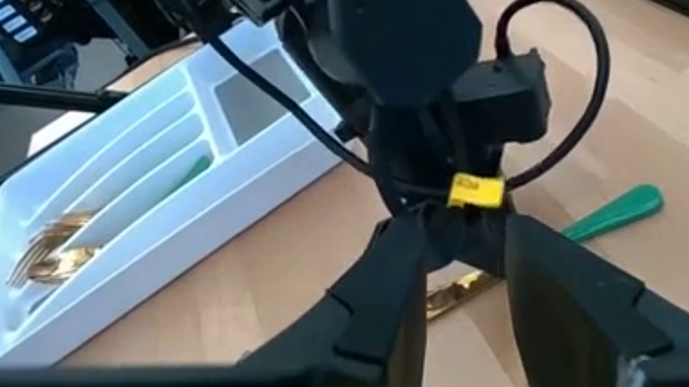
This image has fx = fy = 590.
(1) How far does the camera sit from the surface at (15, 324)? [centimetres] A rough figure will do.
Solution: About 60 cm.
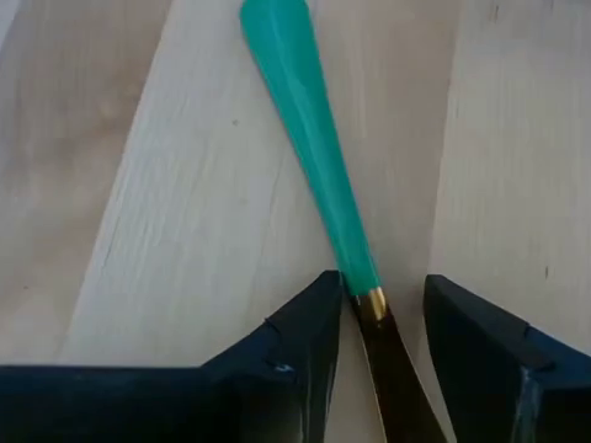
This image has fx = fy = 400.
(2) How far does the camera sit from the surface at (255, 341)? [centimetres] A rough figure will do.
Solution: About 7 cm.
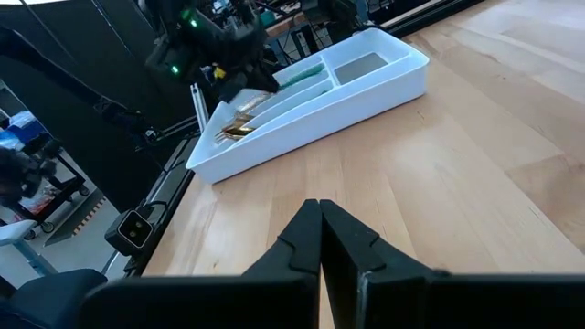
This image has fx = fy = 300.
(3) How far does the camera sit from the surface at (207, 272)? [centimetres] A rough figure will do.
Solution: About 33 cm.
